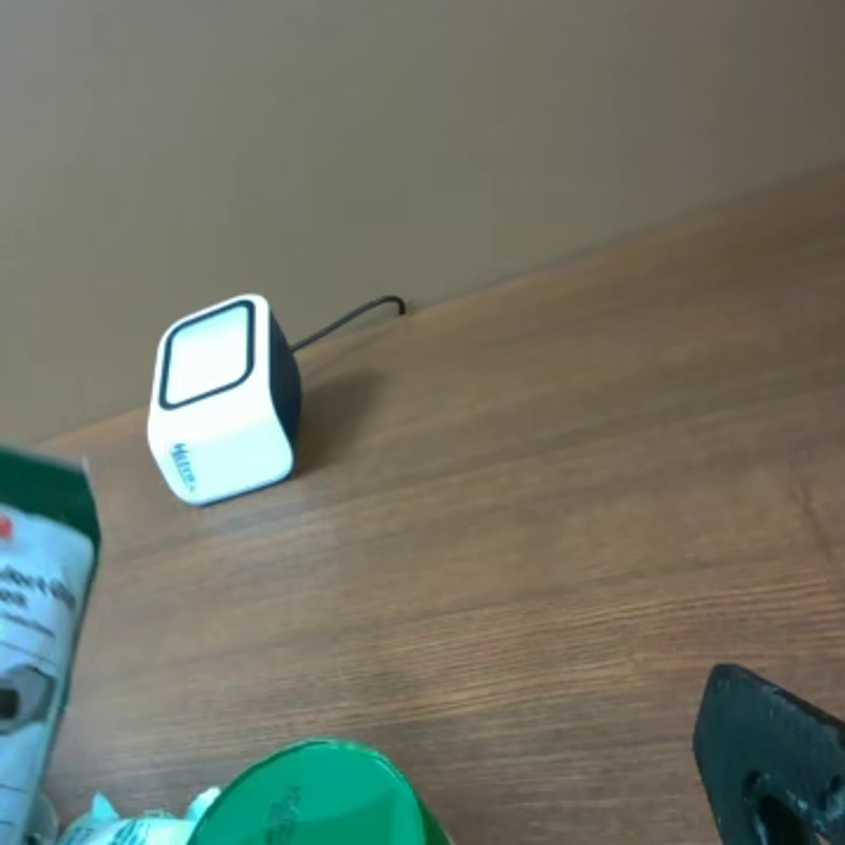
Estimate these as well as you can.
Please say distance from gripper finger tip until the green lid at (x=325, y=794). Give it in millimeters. 110
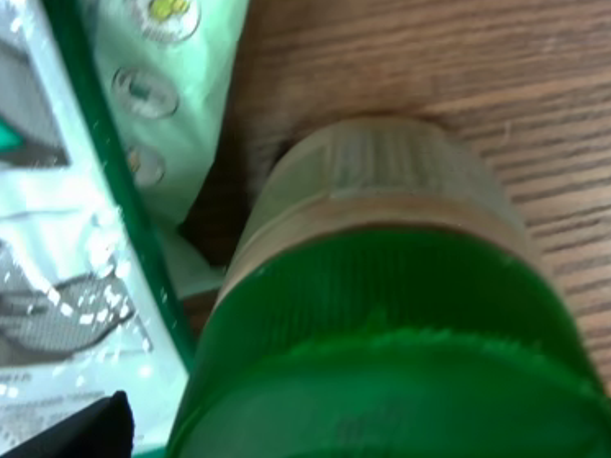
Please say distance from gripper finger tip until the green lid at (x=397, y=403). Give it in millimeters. 35
